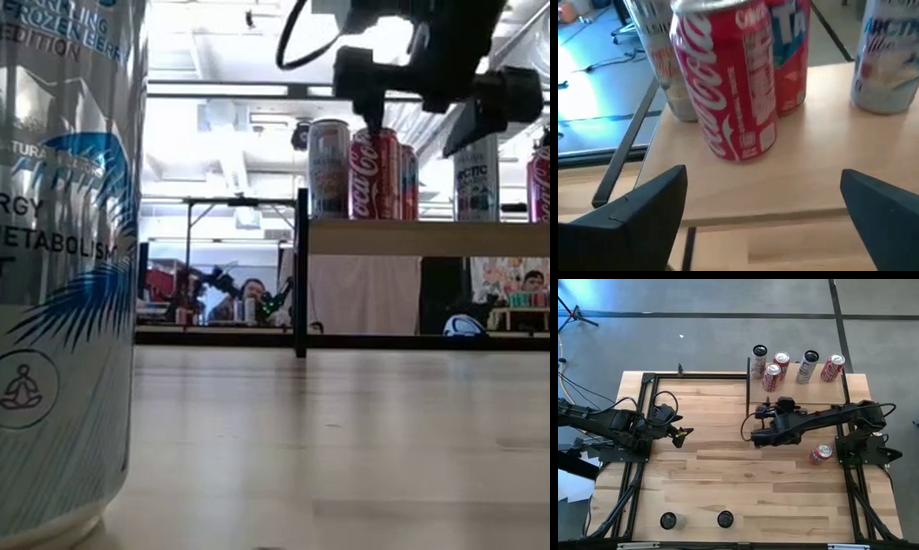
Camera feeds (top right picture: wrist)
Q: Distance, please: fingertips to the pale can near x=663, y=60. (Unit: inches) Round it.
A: That's about 6 in.
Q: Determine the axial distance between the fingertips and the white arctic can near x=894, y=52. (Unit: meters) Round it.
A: Looks like 0.10 m.
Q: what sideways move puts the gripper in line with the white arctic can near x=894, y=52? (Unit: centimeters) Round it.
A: 10 cm right, more or less.
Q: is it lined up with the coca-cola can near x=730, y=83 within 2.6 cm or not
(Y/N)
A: N.
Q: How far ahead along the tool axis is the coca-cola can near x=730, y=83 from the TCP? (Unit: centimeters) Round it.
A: Estimated 6 cm.
